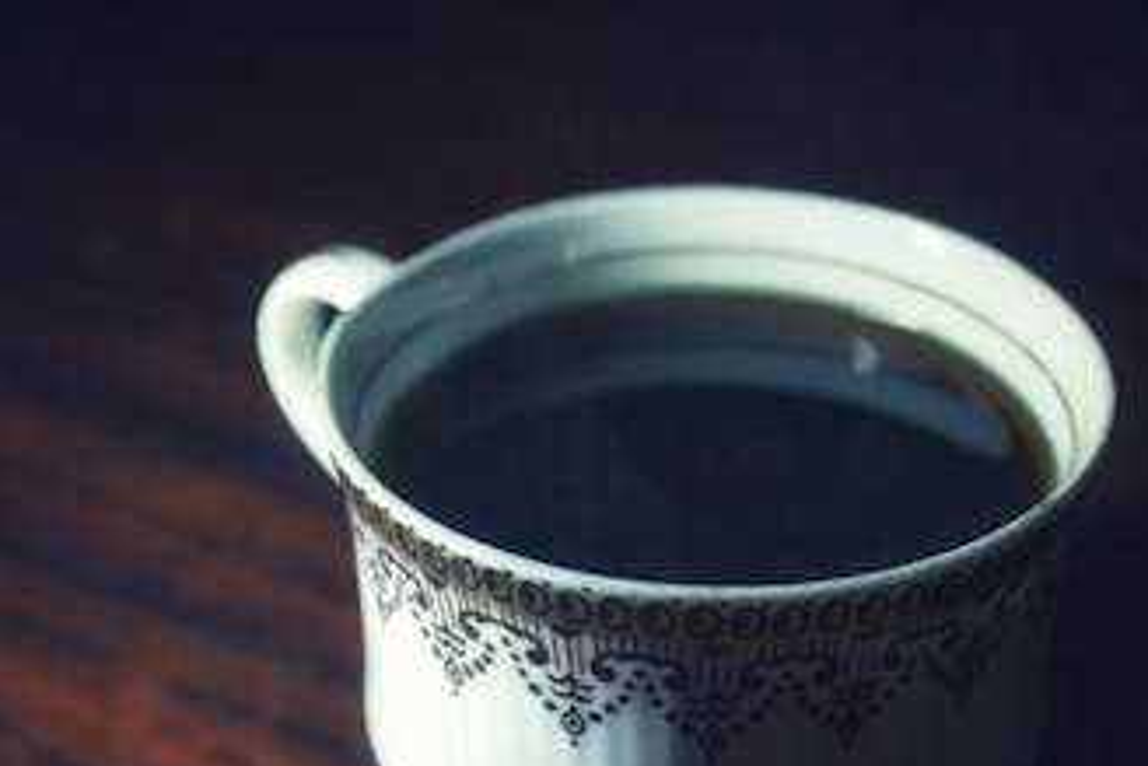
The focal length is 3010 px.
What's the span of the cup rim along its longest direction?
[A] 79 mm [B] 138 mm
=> [A]
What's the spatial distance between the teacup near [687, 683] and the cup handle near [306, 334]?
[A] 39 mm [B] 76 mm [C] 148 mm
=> [B]
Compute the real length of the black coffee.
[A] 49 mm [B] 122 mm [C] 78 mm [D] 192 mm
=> [C]
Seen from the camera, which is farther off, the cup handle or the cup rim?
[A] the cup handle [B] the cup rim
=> [A]
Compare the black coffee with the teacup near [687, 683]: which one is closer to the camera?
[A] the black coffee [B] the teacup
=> [B]
